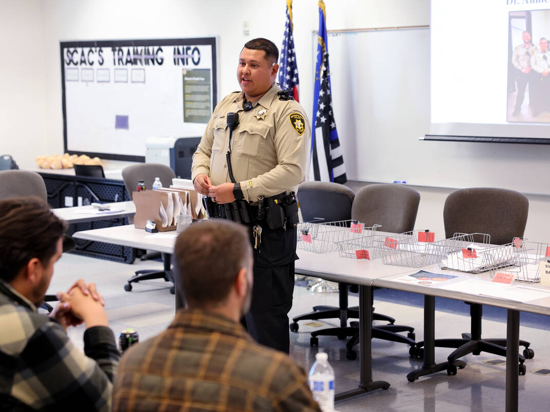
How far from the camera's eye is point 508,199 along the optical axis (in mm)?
4234

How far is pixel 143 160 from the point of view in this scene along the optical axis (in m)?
7.83

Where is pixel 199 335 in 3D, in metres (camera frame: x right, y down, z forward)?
(-0.14, 0.24, 1.34)

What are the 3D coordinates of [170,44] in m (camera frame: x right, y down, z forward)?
(-1.05, -1.63, 7.36)

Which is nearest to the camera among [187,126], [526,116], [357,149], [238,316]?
[238,316]

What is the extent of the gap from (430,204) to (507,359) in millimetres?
2788

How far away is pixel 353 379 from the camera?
3.95m

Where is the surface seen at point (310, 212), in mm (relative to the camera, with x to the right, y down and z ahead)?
(241, 47, 4981)

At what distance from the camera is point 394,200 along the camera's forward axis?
4.61 metres

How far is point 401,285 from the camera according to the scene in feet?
10.1

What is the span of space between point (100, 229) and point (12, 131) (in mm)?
4449

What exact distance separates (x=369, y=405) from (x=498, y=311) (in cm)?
211

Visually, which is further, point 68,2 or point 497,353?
point 68,2

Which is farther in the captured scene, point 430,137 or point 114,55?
point 114,55

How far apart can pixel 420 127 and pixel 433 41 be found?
0.67 m

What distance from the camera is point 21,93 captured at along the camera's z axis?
8.38 m

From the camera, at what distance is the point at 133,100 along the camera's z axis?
7.79 metres

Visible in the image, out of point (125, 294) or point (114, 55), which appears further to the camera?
point (114, 55)

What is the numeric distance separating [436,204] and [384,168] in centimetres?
54

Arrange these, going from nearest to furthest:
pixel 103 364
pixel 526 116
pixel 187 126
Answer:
pixel 103 364 → pixel 526 116 → pixel 187 126

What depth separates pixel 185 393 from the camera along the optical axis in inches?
50.3

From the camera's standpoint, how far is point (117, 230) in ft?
14.4

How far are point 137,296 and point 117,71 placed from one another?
3117mm
